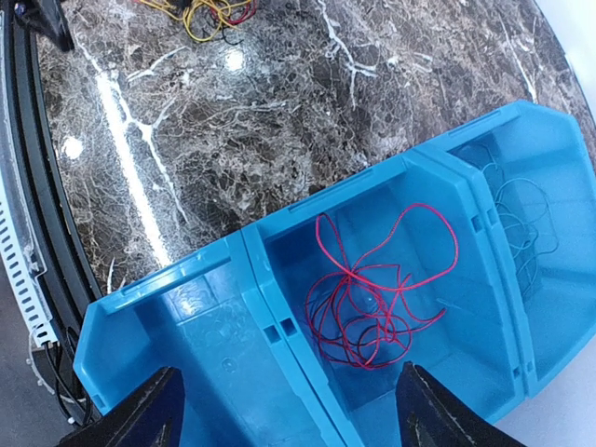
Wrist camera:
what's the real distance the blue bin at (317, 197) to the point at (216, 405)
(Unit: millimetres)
Roughly 234 millimetres in a straight line.
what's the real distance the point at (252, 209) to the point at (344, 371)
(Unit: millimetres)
Roughly 184 millimetres in a straight line.
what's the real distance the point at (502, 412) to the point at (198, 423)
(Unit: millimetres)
Roughly 291 millimetres in a straight line.
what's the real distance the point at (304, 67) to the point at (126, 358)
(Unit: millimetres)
Roughly 319 millimetres in a straight line.
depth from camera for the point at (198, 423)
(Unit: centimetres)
Maybe 28.0 centimetres.
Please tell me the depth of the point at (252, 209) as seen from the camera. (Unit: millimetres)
It's about 293 millimetres away.
